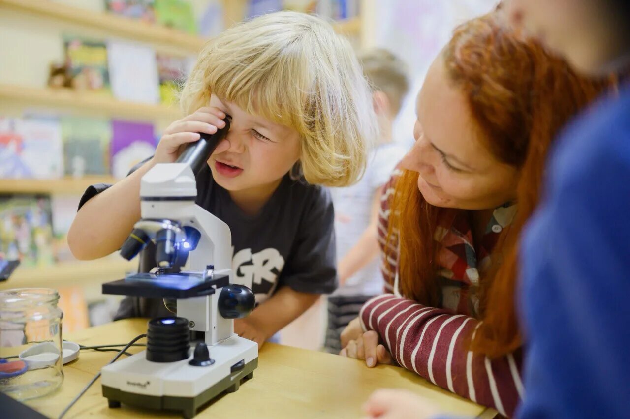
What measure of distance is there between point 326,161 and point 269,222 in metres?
0.22

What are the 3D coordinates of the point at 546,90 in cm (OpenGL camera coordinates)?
(29, 15, -60)

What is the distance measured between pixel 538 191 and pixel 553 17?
0.22 m

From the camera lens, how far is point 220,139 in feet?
2.96

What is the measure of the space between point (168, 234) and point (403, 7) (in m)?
2.30

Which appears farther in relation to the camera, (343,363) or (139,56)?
(139,56)

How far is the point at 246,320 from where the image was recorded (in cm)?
102

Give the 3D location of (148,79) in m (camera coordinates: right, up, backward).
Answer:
(-0.84, 0.66, -2.43)

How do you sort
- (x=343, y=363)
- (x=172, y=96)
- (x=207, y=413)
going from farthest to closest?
(x=172, y=96)
(x=343, y=363)
(x=207, y=413)

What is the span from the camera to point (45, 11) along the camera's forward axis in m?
2.03

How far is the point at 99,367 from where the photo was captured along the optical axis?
2.69ft

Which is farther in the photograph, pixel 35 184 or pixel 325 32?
pixel 35 184

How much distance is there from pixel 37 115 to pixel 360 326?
177cm

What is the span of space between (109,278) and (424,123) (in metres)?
2.02

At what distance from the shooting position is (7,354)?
30.8 inches

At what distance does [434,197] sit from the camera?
32.1 inches

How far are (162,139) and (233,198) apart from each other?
0.30 meters

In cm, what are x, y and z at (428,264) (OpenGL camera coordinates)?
(21, -10, -91)

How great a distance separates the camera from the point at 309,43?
3.36ft

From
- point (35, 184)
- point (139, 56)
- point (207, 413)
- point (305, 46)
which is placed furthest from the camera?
point (139, 56)

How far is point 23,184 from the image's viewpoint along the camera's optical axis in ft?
6.42

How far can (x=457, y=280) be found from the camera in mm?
899

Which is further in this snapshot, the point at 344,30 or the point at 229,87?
the point at 344,30
